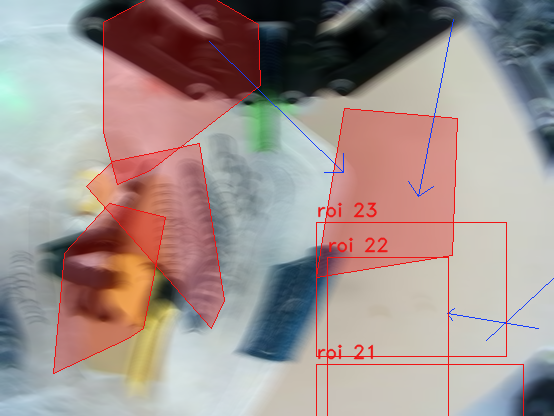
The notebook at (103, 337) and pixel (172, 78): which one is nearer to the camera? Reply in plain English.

Pixel (172, 78) is closer.

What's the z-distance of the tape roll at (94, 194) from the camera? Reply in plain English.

Its depth is about 10.9 in.

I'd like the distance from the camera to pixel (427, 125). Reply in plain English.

14.8 in.

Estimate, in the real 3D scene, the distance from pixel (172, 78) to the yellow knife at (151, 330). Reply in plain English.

roughly 8.4 in

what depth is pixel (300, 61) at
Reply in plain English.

Looks like 3.5 in.

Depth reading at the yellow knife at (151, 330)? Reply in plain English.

Looks like 9.2 in.

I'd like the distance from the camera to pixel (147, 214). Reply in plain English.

It's roughly 10.5 in from the lens.

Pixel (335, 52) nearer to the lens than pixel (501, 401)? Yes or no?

Yes

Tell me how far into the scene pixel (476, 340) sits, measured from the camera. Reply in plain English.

It's roughly 12.5 in from the lens.

